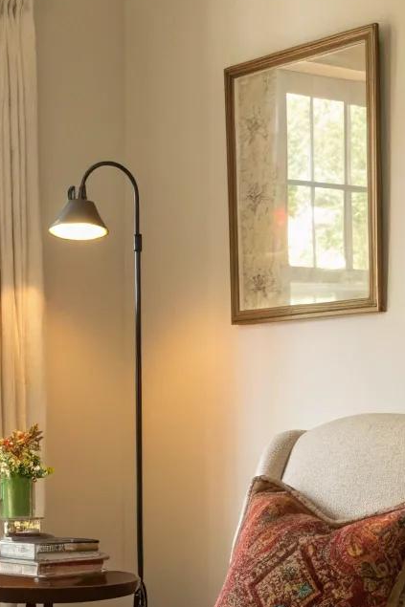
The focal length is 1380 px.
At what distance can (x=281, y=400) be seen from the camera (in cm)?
410

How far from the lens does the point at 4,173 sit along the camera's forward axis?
434 cm

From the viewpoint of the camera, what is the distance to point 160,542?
4.52 m

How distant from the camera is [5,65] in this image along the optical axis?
4.38 meters

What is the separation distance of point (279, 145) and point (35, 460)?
3.86 feet

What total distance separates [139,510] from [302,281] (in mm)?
879

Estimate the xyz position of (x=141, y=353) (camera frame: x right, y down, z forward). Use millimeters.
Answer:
(-203, 166, 4603)

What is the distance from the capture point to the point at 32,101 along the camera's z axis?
4.44 m

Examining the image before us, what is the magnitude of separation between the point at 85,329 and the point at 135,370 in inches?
9.9

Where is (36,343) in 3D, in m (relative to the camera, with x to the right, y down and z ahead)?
(-0.52, 0.13, 4.36)

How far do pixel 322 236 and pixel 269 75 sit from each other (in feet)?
1.78

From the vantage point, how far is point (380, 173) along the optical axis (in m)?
3.80

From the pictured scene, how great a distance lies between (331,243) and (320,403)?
46 centimetres

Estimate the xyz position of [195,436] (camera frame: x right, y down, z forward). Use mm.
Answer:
(-21, 426, 4418)

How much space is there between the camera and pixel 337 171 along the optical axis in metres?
3.92

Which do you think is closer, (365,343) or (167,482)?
(365,343)

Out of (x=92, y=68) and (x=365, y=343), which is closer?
(x=365, y=343)

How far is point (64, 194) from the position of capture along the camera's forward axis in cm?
461

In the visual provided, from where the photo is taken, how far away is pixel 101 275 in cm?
468

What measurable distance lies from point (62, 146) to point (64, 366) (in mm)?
719
